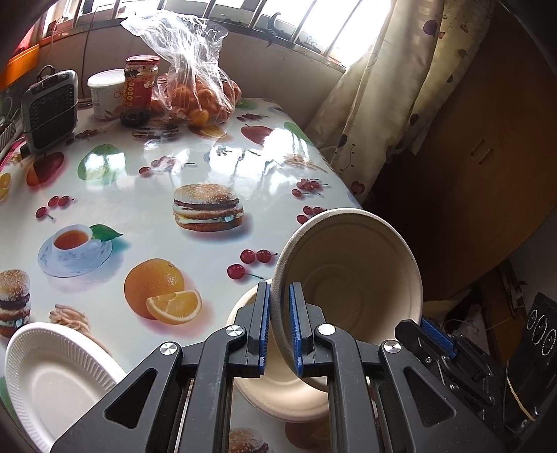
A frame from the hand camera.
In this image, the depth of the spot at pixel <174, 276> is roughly 20.0 centimetres.
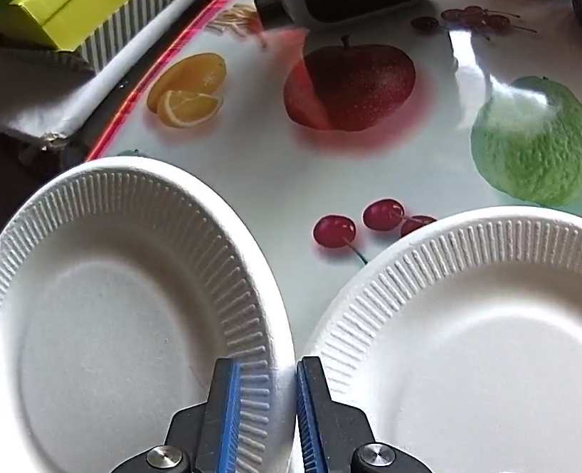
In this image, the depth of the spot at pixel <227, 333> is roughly 13.4 centimetres.
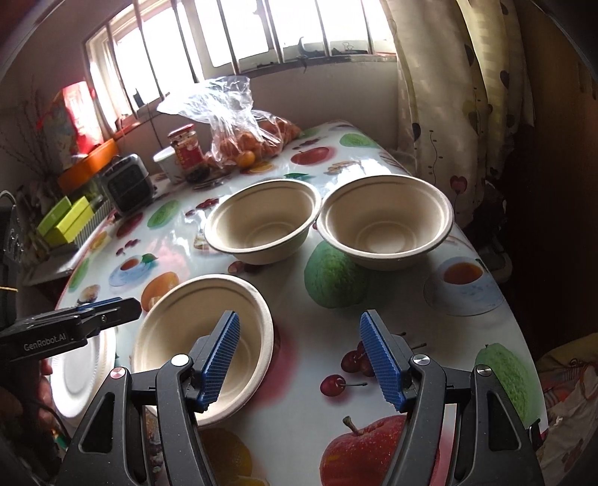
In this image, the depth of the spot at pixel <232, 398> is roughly 15.1 centimetres.
